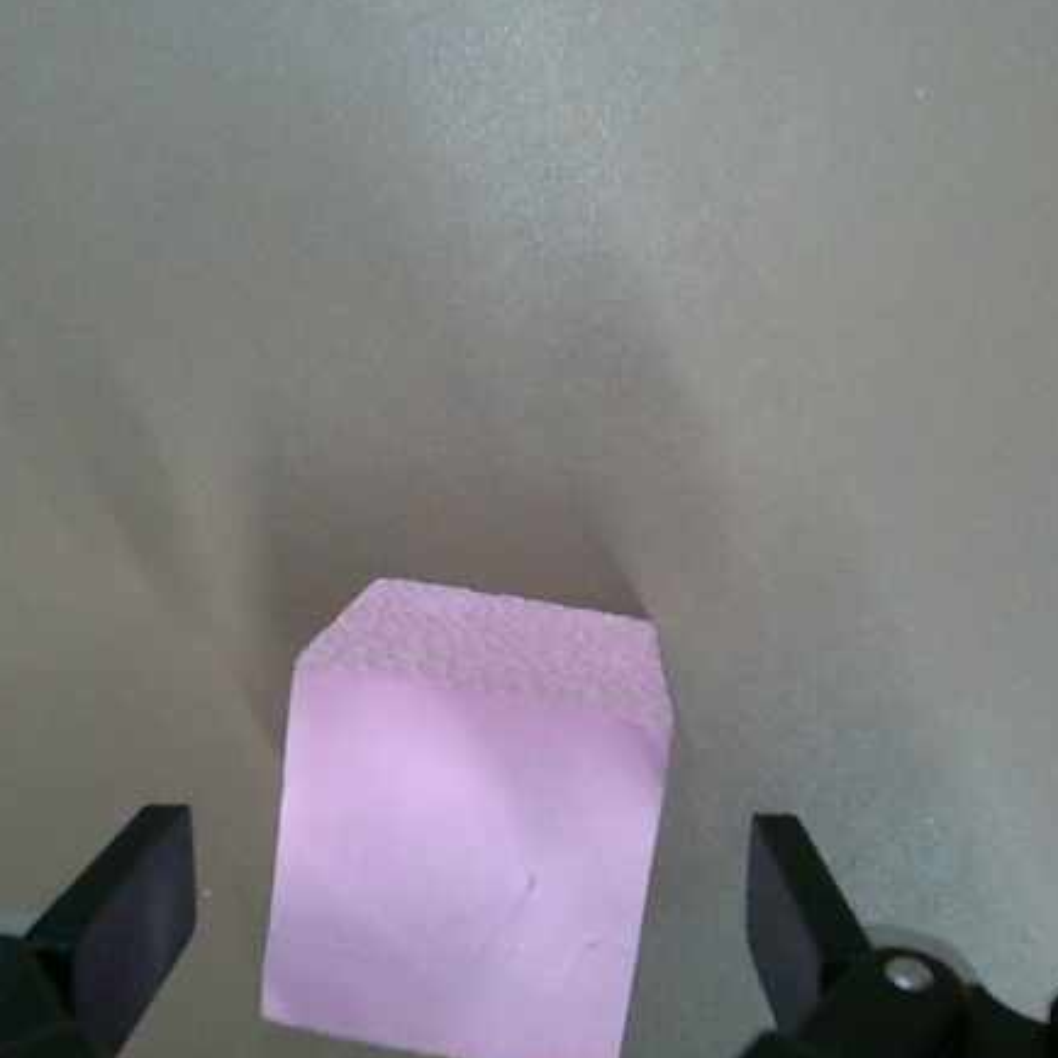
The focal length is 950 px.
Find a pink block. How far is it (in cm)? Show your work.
Location: (479, 739)
Edge pixels: (284, 797), (652, 856)
Span in pixels = √((652 - 284)² + (856 - 797)²) = 373 px
Actual span ≈ 5.9 cm
Distance from the camera = focal length × actual span / span in pixels = 950 × 5.9 / 373 = 15.0 cm
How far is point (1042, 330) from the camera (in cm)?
18.9
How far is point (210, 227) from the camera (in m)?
0.198
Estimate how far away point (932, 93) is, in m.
0.185
